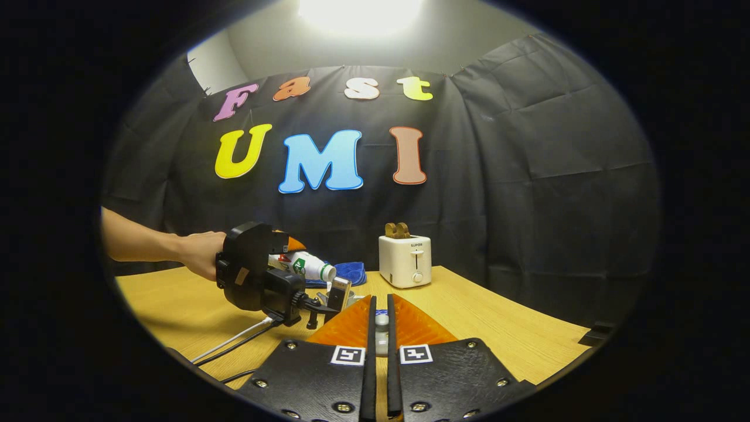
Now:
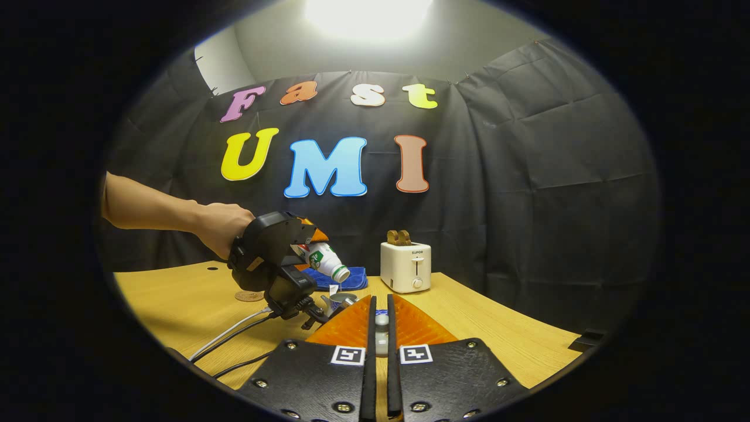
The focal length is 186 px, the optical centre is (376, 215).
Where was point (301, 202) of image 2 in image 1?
[296, 197]
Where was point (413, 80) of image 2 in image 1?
[408, 73]
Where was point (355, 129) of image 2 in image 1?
[350, 123]
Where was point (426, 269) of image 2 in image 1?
[426, 263]
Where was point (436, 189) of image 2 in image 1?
[434, 180]
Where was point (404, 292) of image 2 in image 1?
[404, 287]
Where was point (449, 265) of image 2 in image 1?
[449, 258]
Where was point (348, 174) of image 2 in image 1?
[343, 167]
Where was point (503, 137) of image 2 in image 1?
[500, 128]
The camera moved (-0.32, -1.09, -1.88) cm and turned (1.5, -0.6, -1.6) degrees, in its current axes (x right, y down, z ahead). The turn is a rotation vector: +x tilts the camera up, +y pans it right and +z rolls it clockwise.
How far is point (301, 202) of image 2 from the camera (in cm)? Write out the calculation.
In image 1: (296, 197)
Lens distortion: small
With the camera's turn undone = (296, 197) rotated by (-1.5, 0.6, 1.6) degrees = (299, 200)
Shift in x = 299 - 301 = -2 px, too small to triangulate
Estimated depth: about 75.1 cm
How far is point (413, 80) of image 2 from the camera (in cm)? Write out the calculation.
In image 1: (408, 73)
Lens distortion: too large to triangulate
Estimated depth: about 93.0 cm
